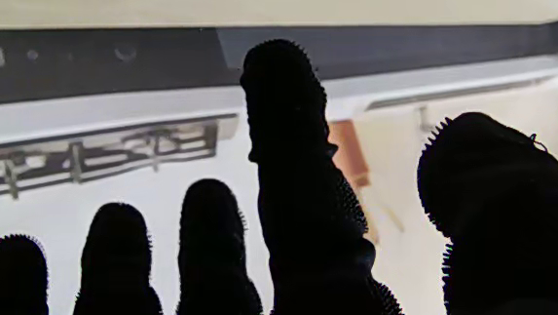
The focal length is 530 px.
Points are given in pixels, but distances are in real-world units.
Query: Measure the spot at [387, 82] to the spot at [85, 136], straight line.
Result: 41.3 centimetres
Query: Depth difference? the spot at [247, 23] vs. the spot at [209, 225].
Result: That's about 40.0 centimetres.
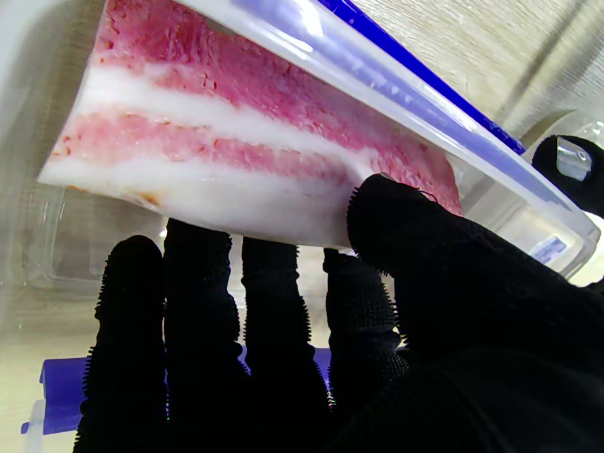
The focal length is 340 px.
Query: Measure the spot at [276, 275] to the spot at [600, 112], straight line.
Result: 22.3 centimetres
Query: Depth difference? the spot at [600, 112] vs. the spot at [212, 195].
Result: That's about 11.5 centimetres.
